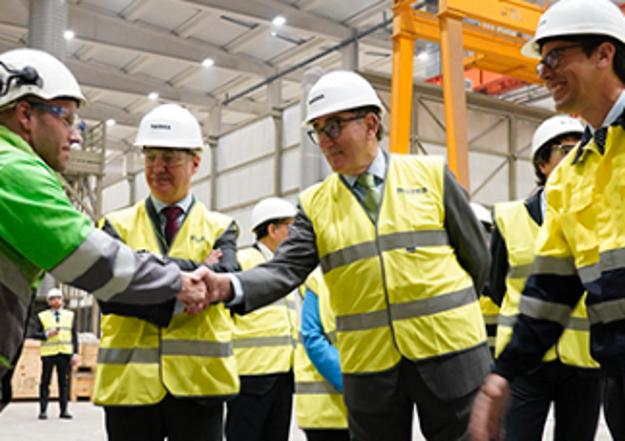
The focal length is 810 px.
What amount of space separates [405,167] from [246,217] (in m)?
19.3

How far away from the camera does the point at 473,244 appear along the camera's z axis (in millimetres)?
3037

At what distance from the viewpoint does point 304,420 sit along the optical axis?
3940mm

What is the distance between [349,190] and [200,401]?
3.17ft

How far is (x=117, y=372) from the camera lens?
3000 mm

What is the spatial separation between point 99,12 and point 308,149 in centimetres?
919

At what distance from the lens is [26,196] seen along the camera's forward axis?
2080 millimetres

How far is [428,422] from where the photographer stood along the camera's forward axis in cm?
289

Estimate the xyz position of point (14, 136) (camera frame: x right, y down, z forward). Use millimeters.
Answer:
(-862, -242, 2328)

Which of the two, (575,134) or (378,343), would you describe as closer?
(378,343)

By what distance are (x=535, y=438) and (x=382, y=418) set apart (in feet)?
3.18

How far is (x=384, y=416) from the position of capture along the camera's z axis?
287cm

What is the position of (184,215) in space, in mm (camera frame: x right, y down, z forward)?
(-537, -18, 3393)

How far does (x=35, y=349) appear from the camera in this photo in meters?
15.3

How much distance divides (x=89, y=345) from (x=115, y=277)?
15.6m

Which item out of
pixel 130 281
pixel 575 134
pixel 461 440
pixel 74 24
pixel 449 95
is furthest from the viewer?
pixel 74 24

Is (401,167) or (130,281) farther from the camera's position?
(401,167)

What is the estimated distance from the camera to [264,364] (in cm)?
503

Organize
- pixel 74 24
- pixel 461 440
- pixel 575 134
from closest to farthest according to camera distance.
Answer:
pixel 461 440 < pixel 575 134 < pixel 74 24

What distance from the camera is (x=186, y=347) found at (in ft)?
9.83

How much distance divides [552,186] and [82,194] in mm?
17415

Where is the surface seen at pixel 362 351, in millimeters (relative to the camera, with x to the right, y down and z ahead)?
(179, 472, 2917)
